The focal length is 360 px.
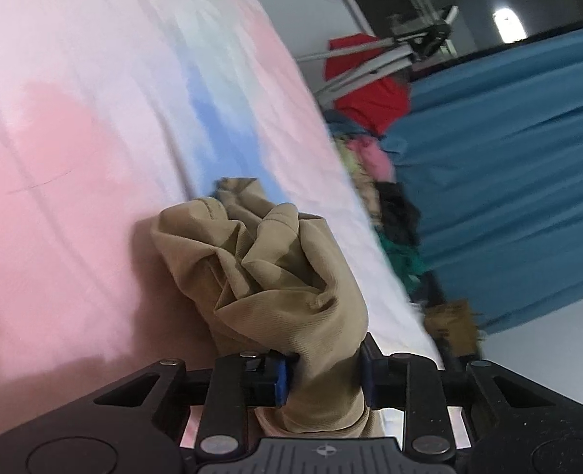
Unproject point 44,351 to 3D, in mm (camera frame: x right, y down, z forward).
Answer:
(-110, 47, 125)

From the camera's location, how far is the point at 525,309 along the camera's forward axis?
6.345 feet

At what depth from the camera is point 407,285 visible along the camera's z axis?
1369 mm

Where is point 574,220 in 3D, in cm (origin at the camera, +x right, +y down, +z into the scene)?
(159.7, -11.7, 159.2)

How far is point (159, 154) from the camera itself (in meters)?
0.243

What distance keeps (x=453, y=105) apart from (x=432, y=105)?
0.322ft

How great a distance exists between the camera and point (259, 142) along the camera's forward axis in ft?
1.349

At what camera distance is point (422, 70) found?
1.513m

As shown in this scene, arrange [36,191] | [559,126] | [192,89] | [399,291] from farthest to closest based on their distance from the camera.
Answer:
[559,126]
[399,291]
[192,89]
[36,191]

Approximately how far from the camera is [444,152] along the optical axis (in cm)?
160.1

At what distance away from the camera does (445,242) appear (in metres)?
1.826

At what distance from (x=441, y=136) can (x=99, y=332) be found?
5.607 ft

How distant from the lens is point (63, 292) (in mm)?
145

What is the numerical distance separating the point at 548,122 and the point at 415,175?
767mm

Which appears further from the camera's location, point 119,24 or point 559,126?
point 559,126

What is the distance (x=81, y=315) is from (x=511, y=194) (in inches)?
77.10

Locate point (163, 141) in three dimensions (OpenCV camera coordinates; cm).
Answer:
(-9.6, -7.1, 25.1)

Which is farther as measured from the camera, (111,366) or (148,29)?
(148,29)

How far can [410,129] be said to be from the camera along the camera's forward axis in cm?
156.6

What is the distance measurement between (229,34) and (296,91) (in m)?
0.197

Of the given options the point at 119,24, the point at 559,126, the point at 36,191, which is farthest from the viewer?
the point at 559,126

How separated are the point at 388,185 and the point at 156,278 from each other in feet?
4.689

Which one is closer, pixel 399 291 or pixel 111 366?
pixel 111 366
